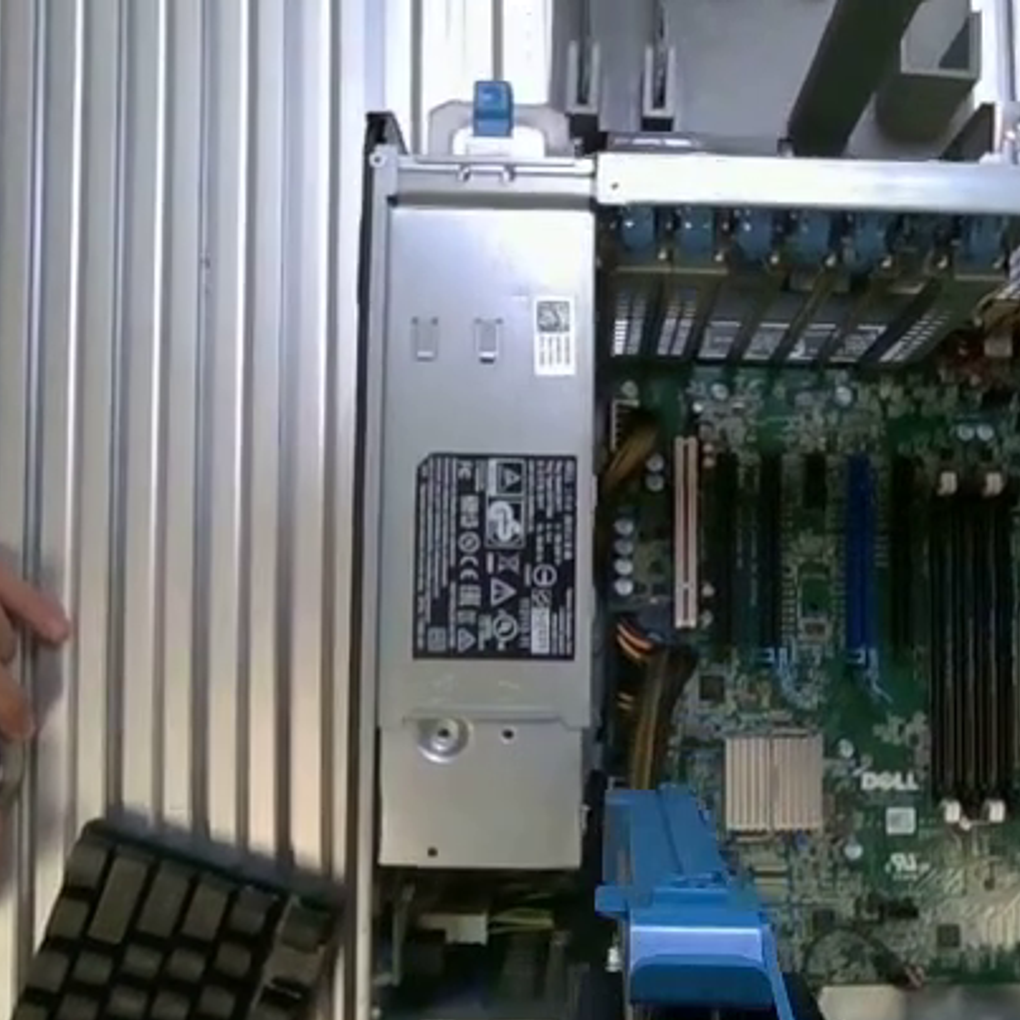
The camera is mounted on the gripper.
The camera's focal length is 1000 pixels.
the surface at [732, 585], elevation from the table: 0.7 inches
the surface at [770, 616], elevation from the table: 0.9 inches
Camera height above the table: 18.6 inches
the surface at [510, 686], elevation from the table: 6.4 inches
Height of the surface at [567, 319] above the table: 6.4 inches
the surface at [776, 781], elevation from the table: 0.8 inches
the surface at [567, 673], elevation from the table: 6.4 inches
